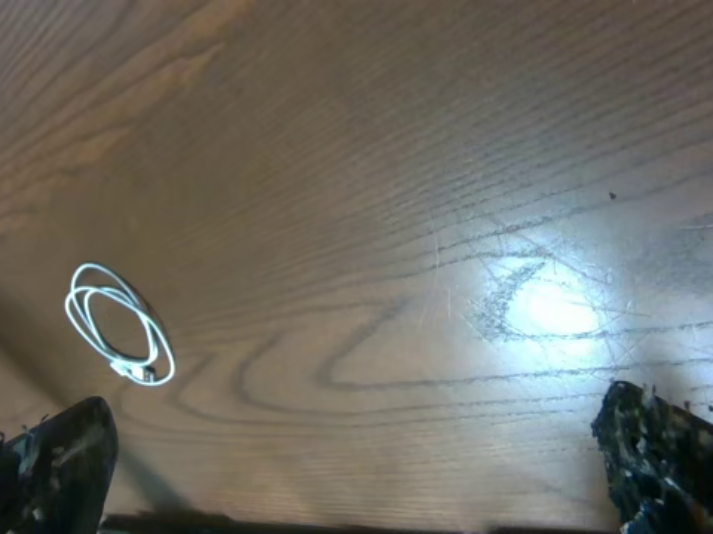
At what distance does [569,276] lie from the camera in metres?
0.246

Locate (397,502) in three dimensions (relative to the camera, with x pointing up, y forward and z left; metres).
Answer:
(-0.189, 0.387, -0.032)

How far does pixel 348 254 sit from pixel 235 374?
0.173 meters

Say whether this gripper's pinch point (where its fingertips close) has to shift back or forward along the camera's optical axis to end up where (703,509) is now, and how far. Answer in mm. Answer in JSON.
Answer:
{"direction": "back", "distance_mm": 23}

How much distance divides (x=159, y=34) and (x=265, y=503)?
0.425 m

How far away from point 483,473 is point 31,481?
1.031ft

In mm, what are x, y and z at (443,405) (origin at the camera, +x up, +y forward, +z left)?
(-91, 320, -57)

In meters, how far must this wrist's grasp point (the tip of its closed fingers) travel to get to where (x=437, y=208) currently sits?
0.184

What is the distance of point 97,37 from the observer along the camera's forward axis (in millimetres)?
307

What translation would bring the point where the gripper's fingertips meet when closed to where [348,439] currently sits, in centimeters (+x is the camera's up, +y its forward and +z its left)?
(-10.1, 28.3, 0.4)

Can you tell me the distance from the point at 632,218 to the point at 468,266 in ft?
0.267

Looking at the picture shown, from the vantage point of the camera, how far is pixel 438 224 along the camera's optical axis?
26.4 cm

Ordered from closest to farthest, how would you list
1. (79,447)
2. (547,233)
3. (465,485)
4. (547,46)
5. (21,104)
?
(79,447) → (547,46) → (547,233) → (465,485) → (21,104)

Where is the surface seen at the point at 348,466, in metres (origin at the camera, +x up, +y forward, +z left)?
(-0.163, 0.393, 0.007)

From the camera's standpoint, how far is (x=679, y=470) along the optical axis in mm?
74

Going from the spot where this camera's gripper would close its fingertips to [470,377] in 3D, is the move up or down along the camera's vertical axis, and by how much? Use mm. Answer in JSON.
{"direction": "down", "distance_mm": 34}

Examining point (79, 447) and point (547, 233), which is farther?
point (547, 233)

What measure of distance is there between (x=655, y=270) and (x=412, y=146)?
0.427ft

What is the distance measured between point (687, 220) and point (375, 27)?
0.166 metres

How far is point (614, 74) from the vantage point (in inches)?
7.88

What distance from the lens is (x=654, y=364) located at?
248mm

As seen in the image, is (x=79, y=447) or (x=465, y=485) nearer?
(x=79, y=447)

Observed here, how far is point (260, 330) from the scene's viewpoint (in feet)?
1.195

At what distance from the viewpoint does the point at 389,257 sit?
0.286m

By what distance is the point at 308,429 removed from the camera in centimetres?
39.4

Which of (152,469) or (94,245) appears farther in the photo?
(152,469)

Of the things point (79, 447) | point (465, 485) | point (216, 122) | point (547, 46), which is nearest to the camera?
point (79, 447)
